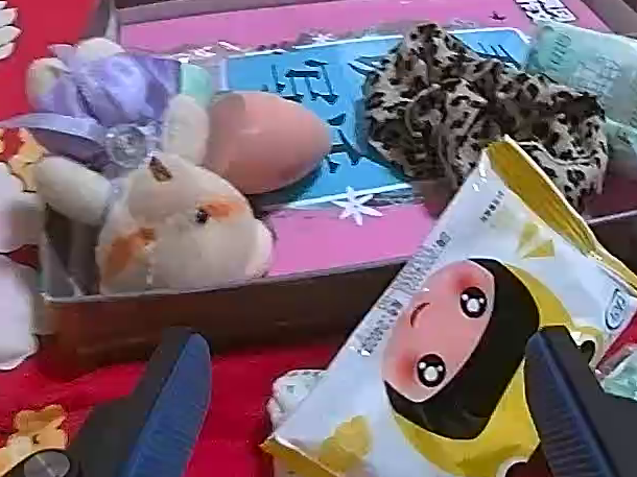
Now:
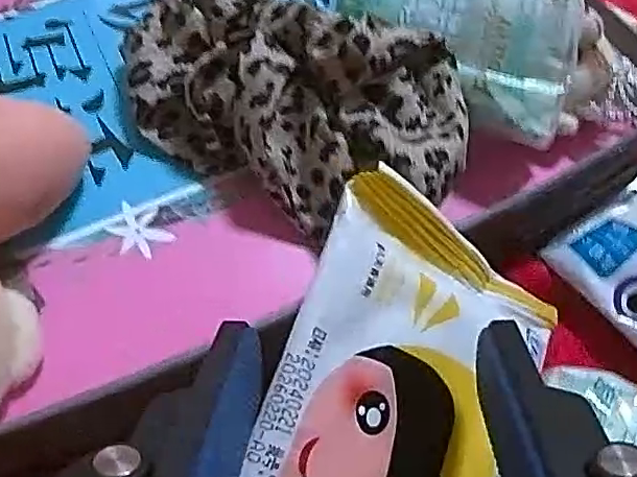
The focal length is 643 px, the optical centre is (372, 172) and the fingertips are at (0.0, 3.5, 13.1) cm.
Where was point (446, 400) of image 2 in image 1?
[533, 313]
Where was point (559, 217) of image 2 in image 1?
out of view
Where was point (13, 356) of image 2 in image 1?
[249, 260]
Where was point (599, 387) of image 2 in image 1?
out of view
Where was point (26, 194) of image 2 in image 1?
[280, 162]
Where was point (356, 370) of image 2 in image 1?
[467, 268]
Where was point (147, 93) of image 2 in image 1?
[378, 114]
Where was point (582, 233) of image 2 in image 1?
out of view
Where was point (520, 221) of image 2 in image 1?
out of view
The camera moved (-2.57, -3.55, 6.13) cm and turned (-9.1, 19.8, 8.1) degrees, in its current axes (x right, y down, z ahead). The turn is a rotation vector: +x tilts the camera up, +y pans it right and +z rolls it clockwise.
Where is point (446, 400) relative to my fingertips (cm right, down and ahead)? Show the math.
In image 1: (533, 313)
Lens distortion: small
With the camera's turn undone = (533, 313) rotated by (9.1, -19.8, -8.1) degrees = (317, 198)
Shift in y = 198 - 400 = -202 px
Pixels from centre = 198 - 172 = 26 px
Depth = (focal length * move down - pixels from centre * move ahead) / shift = (643 * (-3.55) - 26 * 6.13) / (-202) = (-2282.65 - 159.38) / (-202) = -2442.03 / (-202) = 12.1 cm
Right of the camera ≈ 1.5 cm
Down from the camera ≈ 4.5 cm
Offset = (right, down, depth) - fingertips = (1.5, 4.5, 12.1) - (0.0, 3.5, 13.1) = (1.5, 1.0, -1.0) cm
Is that point where the fingertips would close? yes
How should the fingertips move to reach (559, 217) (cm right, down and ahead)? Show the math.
In image 1: out of view, so can't triangulate
Depth by eye ≈ 20.1 cm
Right of the camera ≈ 6.0 cm
Down from the camera ≈ 1.4 cm
Offset = (right, down, depth) - fingertips = (6.0, 1.4, 20.1) - (0.0, 3.5, 13.1) = (6.0, -2.1, 7.0) cm
Is that point where the fingertips would close? no
